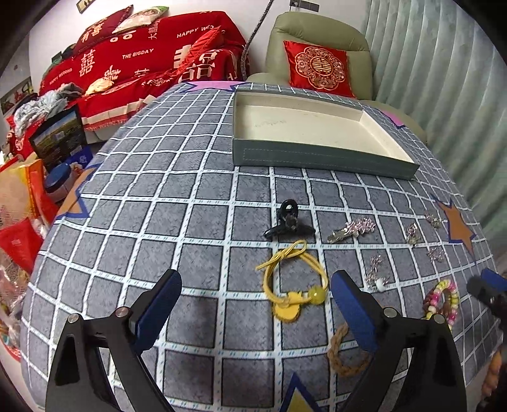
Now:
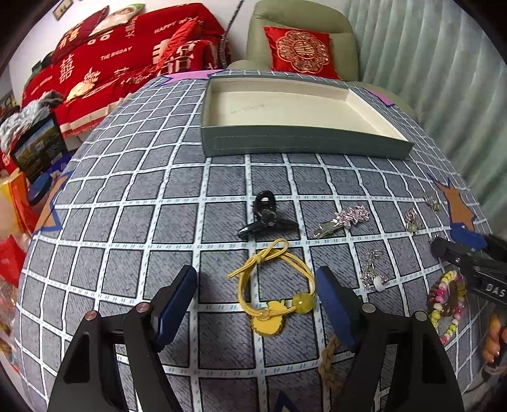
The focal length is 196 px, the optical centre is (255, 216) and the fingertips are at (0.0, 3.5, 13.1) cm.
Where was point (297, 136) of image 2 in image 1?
[315, 154]
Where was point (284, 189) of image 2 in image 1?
[303, 200]
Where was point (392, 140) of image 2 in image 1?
[400, 161]
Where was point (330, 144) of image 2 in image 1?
[344, 163]
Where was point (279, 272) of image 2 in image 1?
[297, 269]
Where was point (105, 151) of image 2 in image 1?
[134, 149]
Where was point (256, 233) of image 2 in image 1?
[279, 234]
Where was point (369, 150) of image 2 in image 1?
[378, 170]
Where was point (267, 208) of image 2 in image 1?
[290, 214]
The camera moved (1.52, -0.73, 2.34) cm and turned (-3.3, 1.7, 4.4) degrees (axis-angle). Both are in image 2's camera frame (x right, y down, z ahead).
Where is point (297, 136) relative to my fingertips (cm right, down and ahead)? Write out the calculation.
In image 1: (315, 154)
Lens distortion: small
Without the rotation = (315, 154) rotated by (3.3, -1.7, -4.4) degrees = (304, 138)
Disparity in x = 304 − 297 = 7 px, too small to triangulate
Depth by eye ≈ 18.4 cm
Right of the camera ≈ 4.2 cm
Down from the camera ≈ -8.1 cm
From the fingertips = (right, down, depth) − fingertips = (4.2, -8.1, 18.4) − (0.0, 3.5, 13.1) = (4.2, -11.6, 5.3) cm
Would the fingertips close on that exact spot? no
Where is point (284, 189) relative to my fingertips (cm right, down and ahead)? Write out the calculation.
In image 1: (303, 200)
Lens distortion: too large to triangulate
Depth by eye ≈ 16.9 cm
Right of the camera = (x − centre x) × depth / focal length = (284 − 255) × 16.9 / 196 = 2.5 cm
Down from the camera = (y − centre y) × depth / focal length = (189 − 216) × 16.9 / 196 = -2.3 cm
From the fingertips = (right, down, depth) − fingertips = (2.5, -2.3, 16.9) − (0.0, 3.5, 13.1) = (2.5, -5.8, 3.8) cm
Would the fingertips close on that exact spot? no
